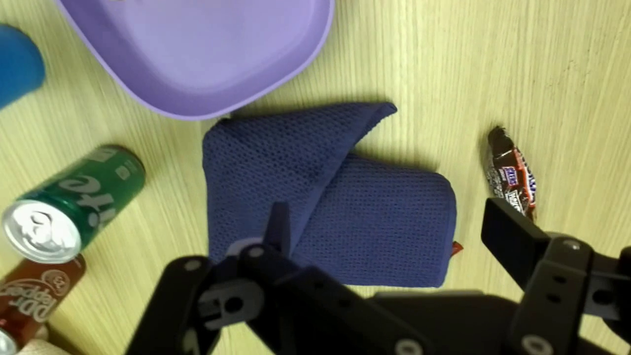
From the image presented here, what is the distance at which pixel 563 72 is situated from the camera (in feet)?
0.975

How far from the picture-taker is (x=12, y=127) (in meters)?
0.331

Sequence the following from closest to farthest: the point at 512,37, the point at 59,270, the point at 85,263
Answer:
the point at 512,37
the point at 59,270
the point at 85,263

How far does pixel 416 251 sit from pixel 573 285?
0.234 metres

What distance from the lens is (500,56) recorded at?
0.294m

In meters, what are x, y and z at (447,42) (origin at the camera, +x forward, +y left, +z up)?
(0.289, -0.104, 0.108)

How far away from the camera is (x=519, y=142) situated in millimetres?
326

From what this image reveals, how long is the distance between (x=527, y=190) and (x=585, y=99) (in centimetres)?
9.0

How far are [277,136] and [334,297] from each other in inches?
8.78

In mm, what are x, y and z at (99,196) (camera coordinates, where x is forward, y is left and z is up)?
(272, 164, -14)

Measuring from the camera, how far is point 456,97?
12.18 inches

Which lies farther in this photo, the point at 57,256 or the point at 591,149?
the point at 591,149

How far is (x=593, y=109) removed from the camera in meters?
0.311

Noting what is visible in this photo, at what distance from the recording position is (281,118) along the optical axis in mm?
302

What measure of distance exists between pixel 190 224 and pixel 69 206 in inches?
5.32

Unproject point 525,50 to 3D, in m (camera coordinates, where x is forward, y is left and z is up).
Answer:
(0.290, -0.167, 0.102)

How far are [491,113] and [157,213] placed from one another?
0.334m

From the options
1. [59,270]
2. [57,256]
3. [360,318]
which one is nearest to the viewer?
[360,318]

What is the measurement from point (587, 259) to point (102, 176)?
0.310 meters

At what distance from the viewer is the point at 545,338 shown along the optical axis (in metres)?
0.073

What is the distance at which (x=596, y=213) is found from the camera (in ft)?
1.173

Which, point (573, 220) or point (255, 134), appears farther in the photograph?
point (573, 220)

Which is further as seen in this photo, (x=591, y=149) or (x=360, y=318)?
(x=591, y=149)
